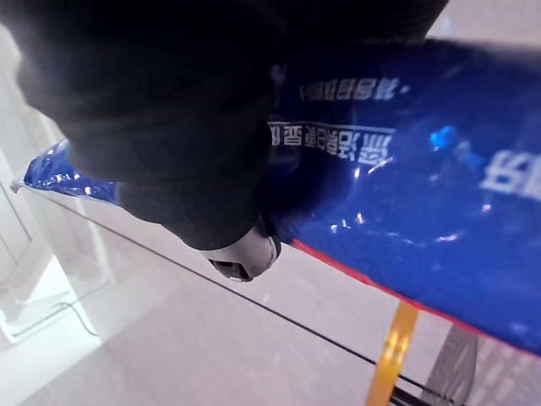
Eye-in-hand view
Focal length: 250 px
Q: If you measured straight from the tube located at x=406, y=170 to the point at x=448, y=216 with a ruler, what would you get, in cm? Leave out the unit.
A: 1.4
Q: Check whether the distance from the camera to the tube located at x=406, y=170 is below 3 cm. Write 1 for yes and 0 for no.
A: 0
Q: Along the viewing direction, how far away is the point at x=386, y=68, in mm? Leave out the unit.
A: 61
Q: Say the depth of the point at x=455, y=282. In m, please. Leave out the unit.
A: 0.063
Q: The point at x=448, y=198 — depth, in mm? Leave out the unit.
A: 59
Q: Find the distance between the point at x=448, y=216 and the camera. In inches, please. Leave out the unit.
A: 2.4
